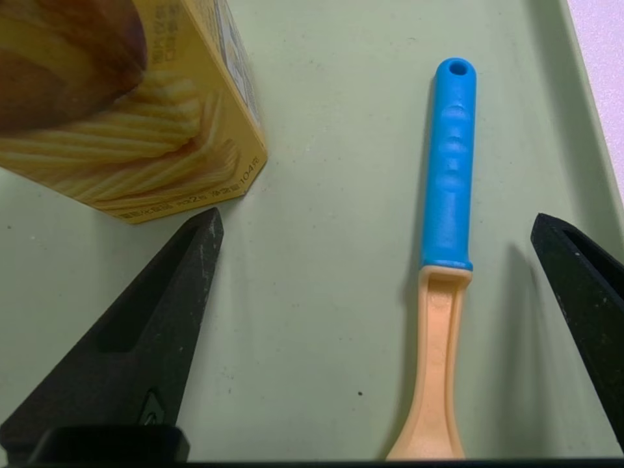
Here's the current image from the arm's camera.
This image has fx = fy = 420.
Q: depth of pixel x=392, y=294
[mm]
A: around 132 mm
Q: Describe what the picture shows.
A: A utensil with a blue handle and a light orange lower part lies on a pale green tray between two dark gripper fingers, with a yellow printed box at the upper left.
Q: The blue-handled utensil near x=449, y=169 is how far from the camera in mm?
A: around 126 mm
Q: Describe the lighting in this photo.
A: Fairly even, with soft shadows
Q: I want to know how far pixel x=112, y=86 is from the camera. [mm]
A: around 75 mm
